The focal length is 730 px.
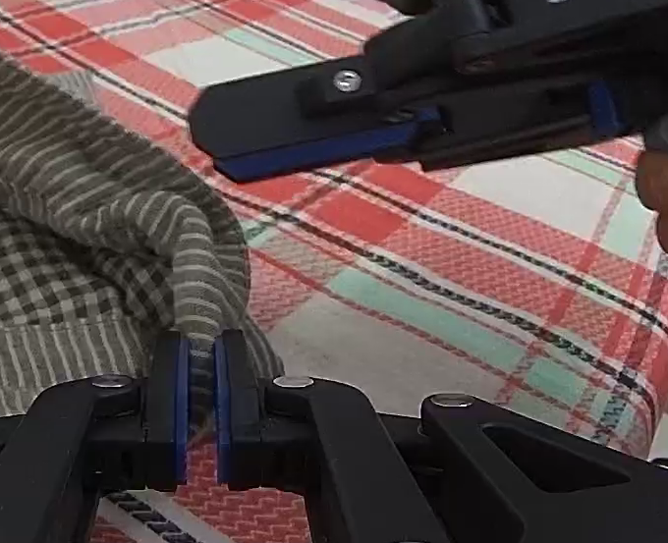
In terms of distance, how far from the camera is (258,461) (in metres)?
0.101

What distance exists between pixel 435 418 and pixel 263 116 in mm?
96

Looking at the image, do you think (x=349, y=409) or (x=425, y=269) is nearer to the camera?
(x=349, y=409)

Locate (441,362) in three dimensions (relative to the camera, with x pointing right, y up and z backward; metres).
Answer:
(0.040, -0.034, -0.268)

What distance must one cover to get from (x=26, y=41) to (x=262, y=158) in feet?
1.071

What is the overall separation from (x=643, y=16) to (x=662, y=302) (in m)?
0.222

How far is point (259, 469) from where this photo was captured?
0.334 feet

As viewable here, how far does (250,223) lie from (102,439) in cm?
22.8

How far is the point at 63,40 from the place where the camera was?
43.5 centimetres

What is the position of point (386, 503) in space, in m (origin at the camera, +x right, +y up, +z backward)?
(0.006, -0.025, -0.078)

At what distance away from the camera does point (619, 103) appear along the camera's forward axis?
176 mm

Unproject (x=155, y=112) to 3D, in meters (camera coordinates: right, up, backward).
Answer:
(-0.096, 0.086, -0.383)

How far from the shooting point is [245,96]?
170 mm

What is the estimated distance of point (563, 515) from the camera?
7.4 cm

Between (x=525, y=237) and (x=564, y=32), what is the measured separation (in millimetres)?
220

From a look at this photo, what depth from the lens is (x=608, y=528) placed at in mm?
72

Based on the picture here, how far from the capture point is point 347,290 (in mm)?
293

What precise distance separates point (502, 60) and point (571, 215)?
0.249m

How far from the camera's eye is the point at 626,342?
0.975 feet
